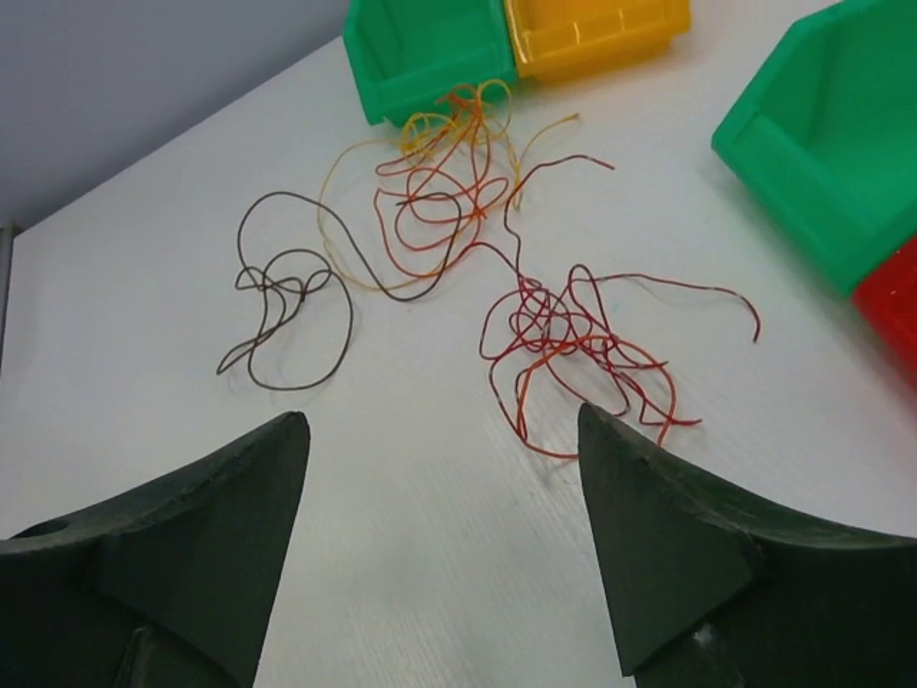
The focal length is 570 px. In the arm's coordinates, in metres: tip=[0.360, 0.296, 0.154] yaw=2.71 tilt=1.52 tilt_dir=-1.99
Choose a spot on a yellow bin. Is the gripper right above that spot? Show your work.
Yellow bin: at (562, 39)
Where the gripper would land: (537, 563)
Error right in the image: about 0.061 m
Error up in the image: about 0.335 m
Image right, in the arm's axes = (cos(yaw), sin(yaw)) = (cos(2.71), sin(2.71)) = (-0.908, 0.418)
Image up, in the arm's axes = (-sin(yaw), cos(yaw)) = (-0.418, -0.908)
Move = error right * image right + error up * image up = 0.061 * (-0.908, 0.418) + 0.335 * (-0.418, -0.908) = (-0.195, -0.279) m
New position = tip + move = (0.360, 0.296) + (-0.195, -0.279) = (0.165, 0.017) m
Distance to move = sqrt((-0.195)^2 + (-0.279)^2) = 0.340 m
Lined up (within 0.02 m)? 0.340 >= 0.02, so no
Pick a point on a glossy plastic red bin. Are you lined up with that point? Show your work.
Glossy plastic red bin: at (886, 294)
Where the gripper would land: (537, 563)
Error right in the image: about 0.160 m
Error up in the image: about 0.077 m
Image right, in the arm's axes = (cos(yaw), sin(yaw)) = (cos(2.71), sin(2.71)) = (-0.908, 0.418)
Image up, in the arm's axes = (-sin(yaw), cos(yaw)) = (-0.418, -0.908)
Move = error right * image right + error up * image up = 0.160 * (-0.908, 0.418) + 0.077 * (-0.418, -0.908) = (-0.177, -0.003) m
New position = tip + move = (0.360, 0.296) + (-0.177, -0.003) = (0.183, 0.293) m
Distance to move = sqrt((-0.177)^2 + (-0.003)^2) = 0.177 m
Lined up (within 0.02 m)? 0.177 >= 0.02, so no
